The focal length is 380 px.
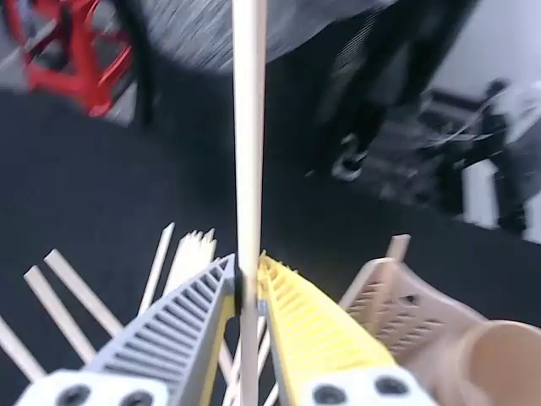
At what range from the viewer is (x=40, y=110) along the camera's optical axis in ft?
1.72

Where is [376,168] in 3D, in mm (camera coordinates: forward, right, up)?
(1434, 430, 108)

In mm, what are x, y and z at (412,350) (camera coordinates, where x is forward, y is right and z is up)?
(310, 122, -123)

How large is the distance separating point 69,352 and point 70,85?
3.665 feet

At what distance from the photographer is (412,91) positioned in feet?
5.33

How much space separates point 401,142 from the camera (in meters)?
1.53

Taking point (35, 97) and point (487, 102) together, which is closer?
point (35, 97)

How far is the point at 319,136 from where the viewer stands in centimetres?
71.3

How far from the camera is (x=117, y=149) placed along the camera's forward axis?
50.1 cm

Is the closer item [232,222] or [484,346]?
[484,346]

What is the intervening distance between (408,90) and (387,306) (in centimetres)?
152.7

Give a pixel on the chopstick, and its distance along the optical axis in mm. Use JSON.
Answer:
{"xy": [248, 126], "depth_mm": 107}

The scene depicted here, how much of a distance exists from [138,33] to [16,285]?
40.4 cm

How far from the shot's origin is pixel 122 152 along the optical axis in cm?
50.0

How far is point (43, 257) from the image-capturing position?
1.349 feet

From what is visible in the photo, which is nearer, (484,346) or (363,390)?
(363,390)

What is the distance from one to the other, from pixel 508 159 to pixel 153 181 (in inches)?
49.45

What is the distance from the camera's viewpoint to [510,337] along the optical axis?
24.9cm
